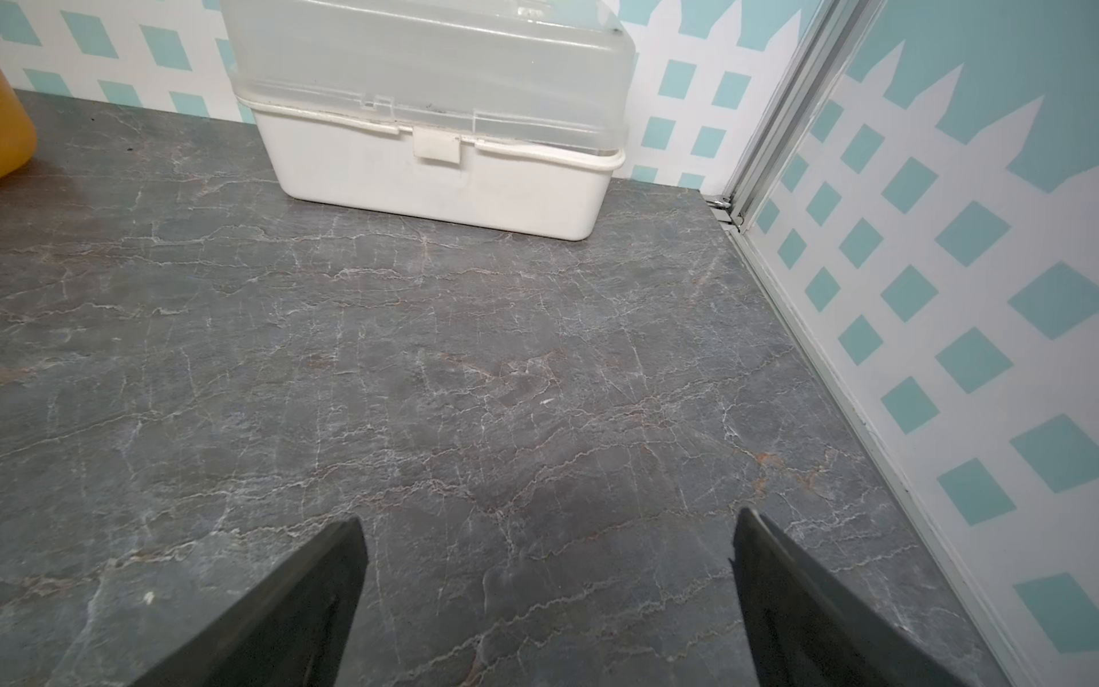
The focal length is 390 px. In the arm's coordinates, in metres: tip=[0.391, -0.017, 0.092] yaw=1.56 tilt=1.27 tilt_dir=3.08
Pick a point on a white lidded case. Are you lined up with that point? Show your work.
White lidded case: pixel (427, 119)
Spot straight below the gripper: (510, 631)
Gap right in the image ≈ -0.081 m
Gap up in the image ≈ 0.243 m
Image right, in the arm's axes = (cos(yaw), sin(yaw)) = (cos(1.56), sin(1.56)) = (0.011, 1.000)
Image up, in the arm's axes = (-sin(yaw), cos(yaw)) = (-1.000, 0.011)
Move = gap right · image right + gap up · image up = -0.081 · (0.011, 1.000) + 0.243 · (-1.000, 0.011) = (-0.244, -0.078) m
New position = tip + move = (0.391, -0.017) + (-0.244, -0.078) = (0.147, -0.095) m
Distance to move = √((-0.244)² + (-0.078)²) = 0.256 m
Lined up (within 0.02 m)? 0.256 ≥ 0.02, so no
